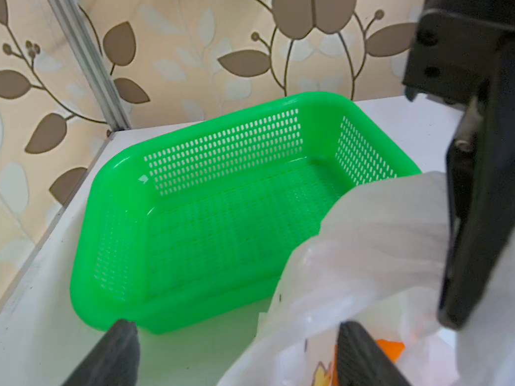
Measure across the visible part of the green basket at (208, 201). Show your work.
Actual span ≈ 37.1 cm
Opposite edges: (74, 266), (400, 149)
Span in pixels = √((400 − 74)² + (266 − 149)²) = 346 px
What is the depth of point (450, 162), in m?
0.12
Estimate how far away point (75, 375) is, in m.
0.07
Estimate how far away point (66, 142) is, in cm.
63.2
